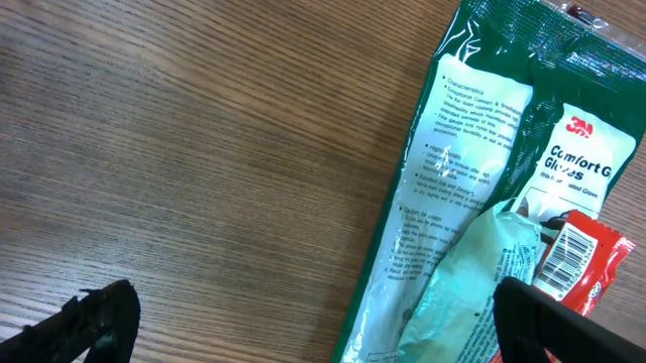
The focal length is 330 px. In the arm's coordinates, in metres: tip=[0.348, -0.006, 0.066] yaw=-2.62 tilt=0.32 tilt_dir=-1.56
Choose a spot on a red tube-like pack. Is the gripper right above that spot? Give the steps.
Red tube-like pack: at (588, 250)
Where the gripper would land: (297, 219)
Offset right in the picture ≈ 0.126 m
Offset up in the picture ≈ -0.004 m
Picture right, in the arm's axes = (cos(yaw), sin(yaw)) = (cos(-2.62), sin(-2.62)) = (-0.867, -0.498)
Picture up, in the arm's axes = (-sin(yaw), cos(yaw)) = (0.498, -0.867)
Move = offset right · picture right + offset up · picture up = 0.126 · (-0.867, -0.498) + (-0.004) · (0.498, -0.867) = (-0.111, -0.059) m
Goal = tip + move = (0.348, -0.006) + (-0.111, -0.059) = (0.237, -0.065) m
Distance to move = √((-0.111)² + (-0.059)²) = 0.126 m
Lined up (within 0.02 m)? 0.126 ≥ 0.02, so no
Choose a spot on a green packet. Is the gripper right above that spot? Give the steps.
Green packet: at (528, 125)
Where the gripper would land: (297, 219)
Offset right in the picture ≈ 0.118 m
Offset up in the picture ≈ 0.050 m
Picture right, in the arm's axes = (cos(yaw), sin(yaw)) = (cos(-2.62), sin(-2.62)) = (-0.867, -0.498)
Picture up, in the arm's axes = (-sin(yaw), cos(yaw)) = (0.498, -0.867)
Move = offset right · picture right + offset up · picture up = 0.118 · (-0.867, -0.498) + 0.050 · (0.498, -0.867) = (-0.077, -0.102) m
Goal = tip + move = (0.348, -0.006) + (-0.077, -0.102) = (0.271, -0.108) m
Distance to move = √((-0.077)² + (-0.102)²) = 0.128 m
Lined up (within 0.02 m)? 0.128 ≥ 0.02, so no
